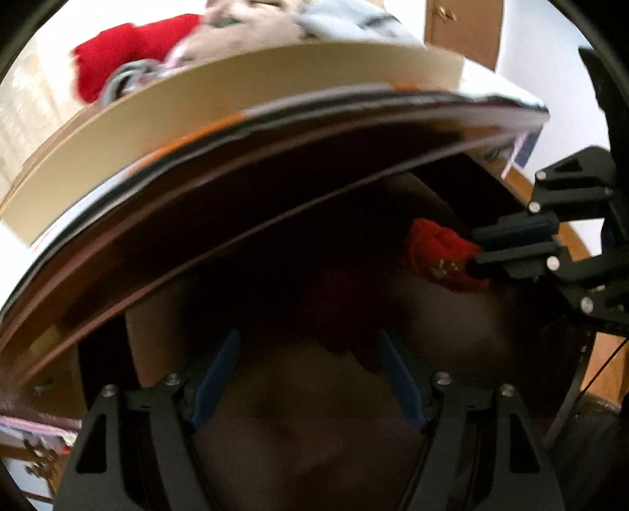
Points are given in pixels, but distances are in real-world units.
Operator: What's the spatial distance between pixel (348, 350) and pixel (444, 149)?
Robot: I'd say 17.9 cm.
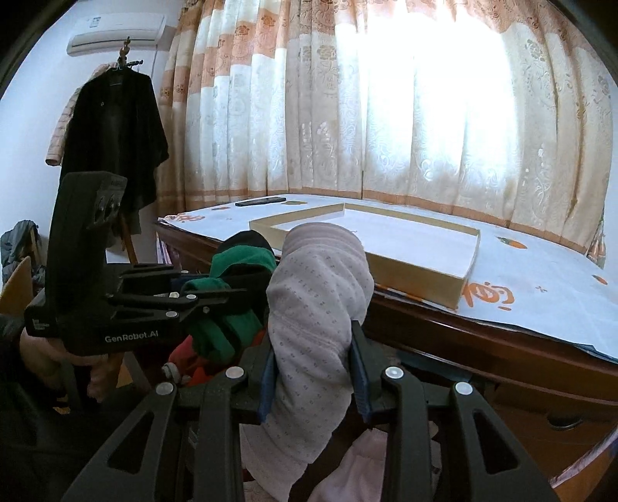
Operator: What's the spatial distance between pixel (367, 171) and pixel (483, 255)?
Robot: I'd say 53.1 cm.
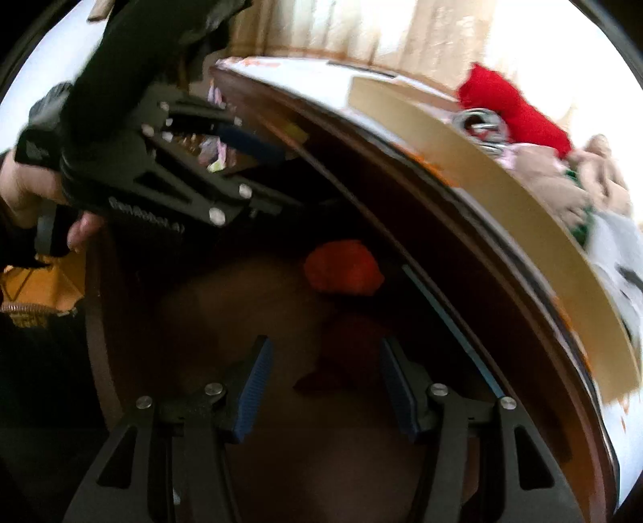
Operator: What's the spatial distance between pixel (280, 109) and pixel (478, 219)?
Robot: I'd say 20.4 cm.
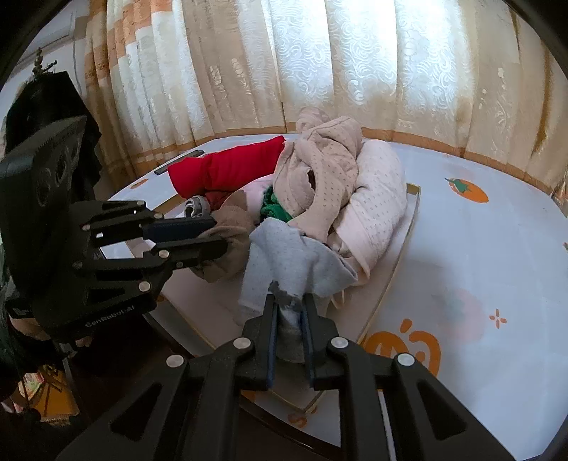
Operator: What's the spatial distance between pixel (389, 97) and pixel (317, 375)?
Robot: I'd say 55.7 cm.
